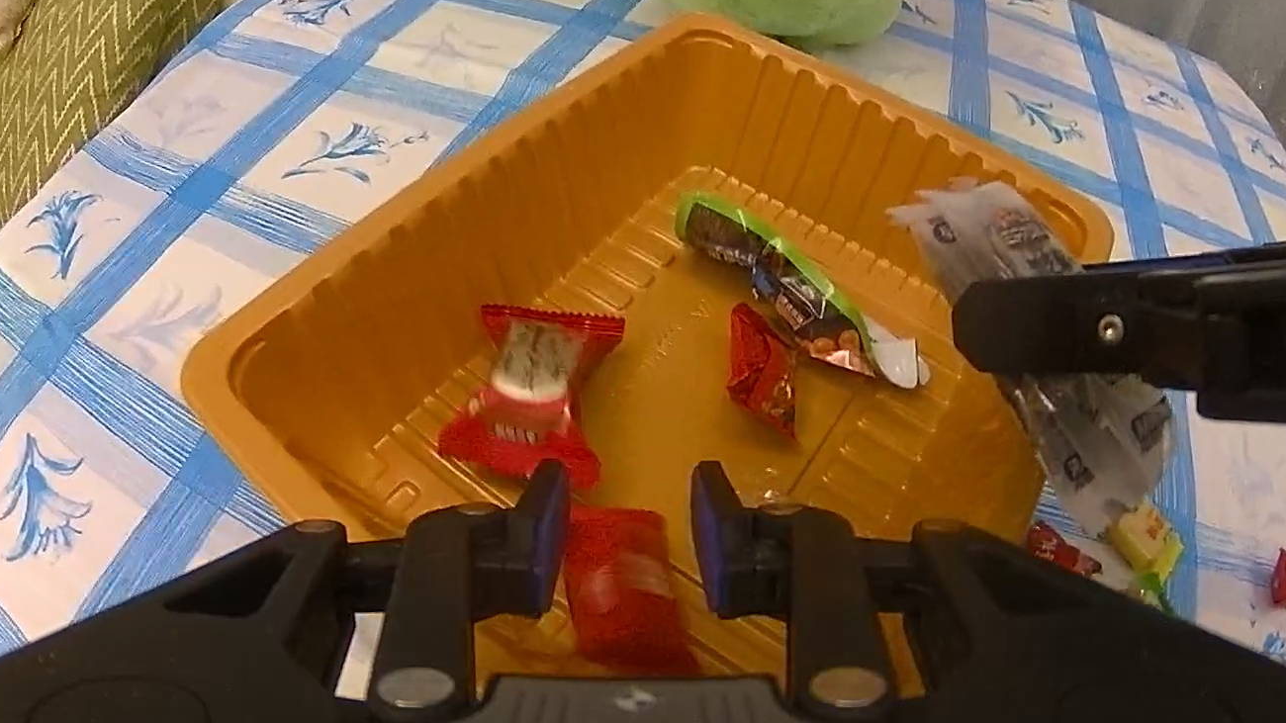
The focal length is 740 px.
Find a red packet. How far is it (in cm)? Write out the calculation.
Position in the image: (760, 355)
Edge pixels: (730, 370), (793, 370)
Apparent size = 793 - 730 = 63 px
Actual size ≈ 2.3 cm
Distance = focal length · actual size / apparent size = 740 · 2.3 / 63 = 27.0 cm
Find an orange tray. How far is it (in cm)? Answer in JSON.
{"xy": [331, 382], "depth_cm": 22.1}
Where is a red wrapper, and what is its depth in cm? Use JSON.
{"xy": [517, 422], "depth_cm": 22.4}
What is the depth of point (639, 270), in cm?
30.5
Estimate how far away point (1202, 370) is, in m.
0.08
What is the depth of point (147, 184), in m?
0.32
